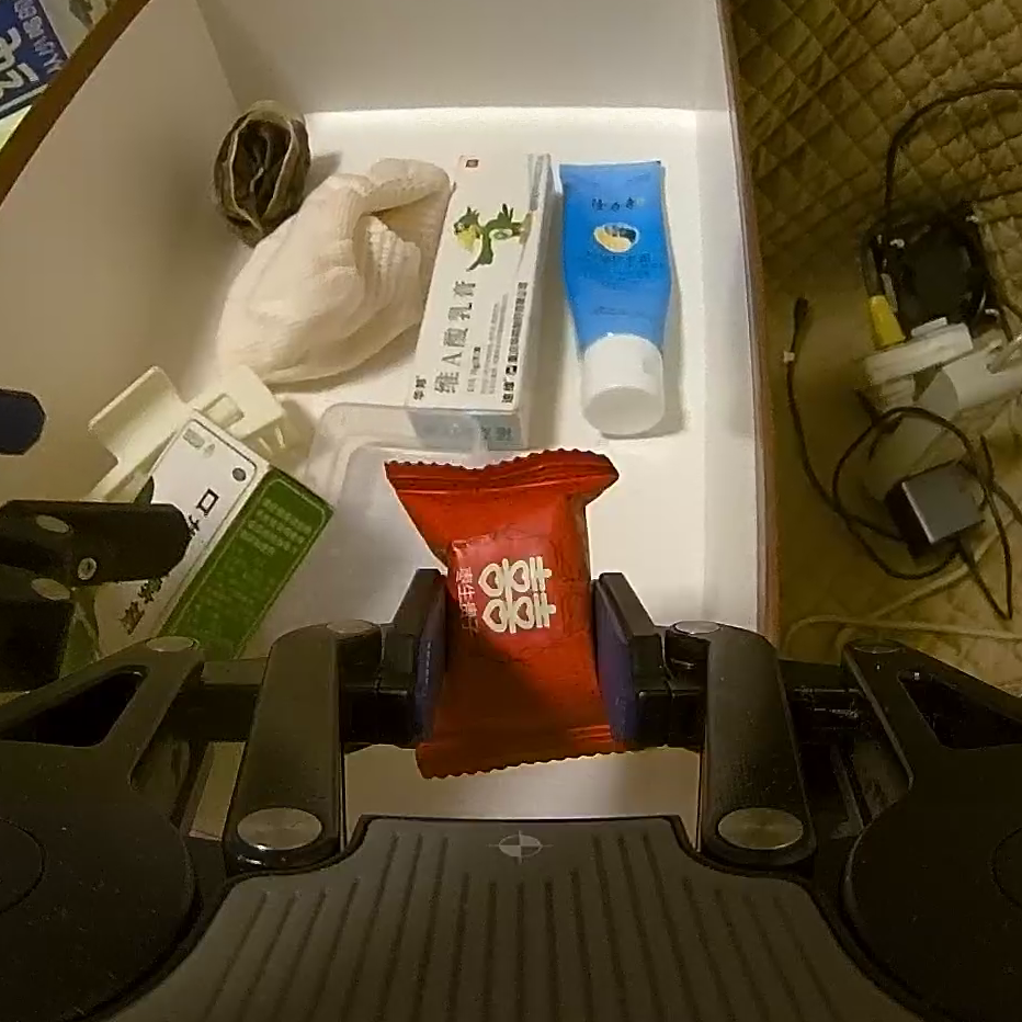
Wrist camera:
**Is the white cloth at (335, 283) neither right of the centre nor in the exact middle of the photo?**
yes

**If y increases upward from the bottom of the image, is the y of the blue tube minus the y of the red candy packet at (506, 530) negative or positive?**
positive

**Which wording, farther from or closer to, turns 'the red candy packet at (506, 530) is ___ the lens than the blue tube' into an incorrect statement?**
farther from

